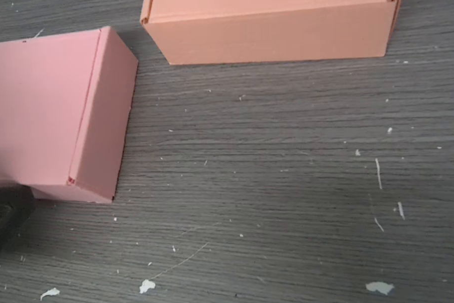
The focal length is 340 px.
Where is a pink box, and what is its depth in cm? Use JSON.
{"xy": [29, 103], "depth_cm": 22.8}
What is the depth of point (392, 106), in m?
0.196
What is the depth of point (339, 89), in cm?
20.9
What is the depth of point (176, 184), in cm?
22.6
